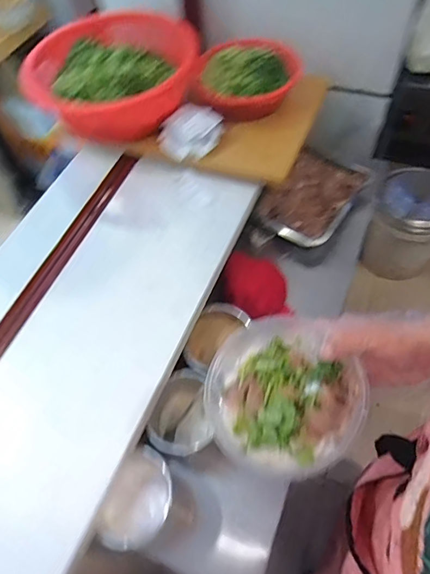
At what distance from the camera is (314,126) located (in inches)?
36.76

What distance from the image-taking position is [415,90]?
1.356 meters

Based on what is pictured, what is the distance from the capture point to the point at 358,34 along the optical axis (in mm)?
862

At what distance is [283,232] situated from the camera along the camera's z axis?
82.6cm

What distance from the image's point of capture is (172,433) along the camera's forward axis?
26.36 inches

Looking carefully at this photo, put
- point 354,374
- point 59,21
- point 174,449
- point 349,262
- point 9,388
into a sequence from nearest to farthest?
point 354,374 < point 174,449 < point 9,388 < point 349,262 < point 59,21

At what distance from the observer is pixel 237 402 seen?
403 millimetres

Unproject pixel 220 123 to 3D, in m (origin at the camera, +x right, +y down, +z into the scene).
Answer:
(0.009, -0.286, 0.746)

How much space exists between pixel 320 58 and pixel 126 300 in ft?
2.370

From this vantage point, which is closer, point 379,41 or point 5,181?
point 379,41

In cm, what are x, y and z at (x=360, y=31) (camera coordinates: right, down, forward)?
(29.0, -51.0, 85.2)

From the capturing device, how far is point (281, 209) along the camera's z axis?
89.6 cm

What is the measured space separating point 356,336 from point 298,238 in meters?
0.440

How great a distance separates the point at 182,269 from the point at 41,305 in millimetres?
251

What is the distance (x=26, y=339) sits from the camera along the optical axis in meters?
0.715

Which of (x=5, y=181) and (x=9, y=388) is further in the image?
(x=5, y=181)

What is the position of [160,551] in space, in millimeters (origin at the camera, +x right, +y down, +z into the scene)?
(-76, 369, 596)

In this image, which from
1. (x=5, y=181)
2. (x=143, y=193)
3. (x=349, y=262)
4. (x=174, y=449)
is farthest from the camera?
(x=5, y=181)

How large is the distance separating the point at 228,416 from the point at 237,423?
0.011 m

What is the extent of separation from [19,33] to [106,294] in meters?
1.004

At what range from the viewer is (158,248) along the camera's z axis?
0.725 m

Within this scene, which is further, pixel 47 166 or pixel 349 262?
pixel 47 166

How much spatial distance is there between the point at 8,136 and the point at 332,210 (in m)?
1.344
